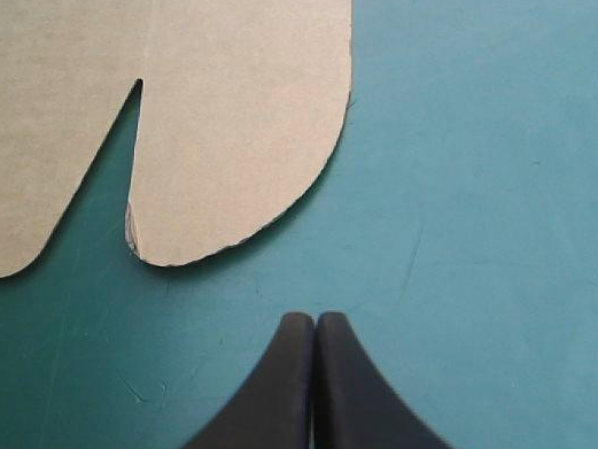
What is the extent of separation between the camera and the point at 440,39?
0.909 ft

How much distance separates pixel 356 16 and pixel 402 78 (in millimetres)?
43

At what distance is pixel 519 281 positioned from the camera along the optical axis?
0.756ft

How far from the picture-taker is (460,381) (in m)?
0.215

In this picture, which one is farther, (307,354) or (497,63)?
(497,63)

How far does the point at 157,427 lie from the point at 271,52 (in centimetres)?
16.9

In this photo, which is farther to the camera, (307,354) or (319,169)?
(319,169)

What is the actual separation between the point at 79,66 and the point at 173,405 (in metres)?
0.158

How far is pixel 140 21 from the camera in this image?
0.882 feet

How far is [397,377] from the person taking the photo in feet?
0.708

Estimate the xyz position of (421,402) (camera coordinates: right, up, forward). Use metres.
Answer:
(0.045, -0.066, 0.212)

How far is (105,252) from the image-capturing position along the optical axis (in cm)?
23.5

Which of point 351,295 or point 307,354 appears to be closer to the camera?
point 307,354

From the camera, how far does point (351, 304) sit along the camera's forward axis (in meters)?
0.226

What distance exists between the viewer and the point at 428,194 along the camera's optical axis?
245 millimetres

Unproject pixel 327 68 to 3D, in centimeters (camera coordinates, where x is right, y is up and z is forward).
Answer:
(1.3, 7.3, 26.4)

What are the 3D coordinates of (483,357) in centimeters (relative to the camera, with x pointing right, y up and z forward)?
(7.0, -5.1, 21.8)

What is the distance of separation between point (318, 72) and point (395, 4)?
0.205ft

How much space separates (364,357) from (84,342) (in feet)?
0.514

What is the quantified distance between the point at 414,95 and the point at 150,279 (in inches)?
5.70

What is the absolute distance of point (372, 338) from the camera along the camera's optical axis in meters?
0.221
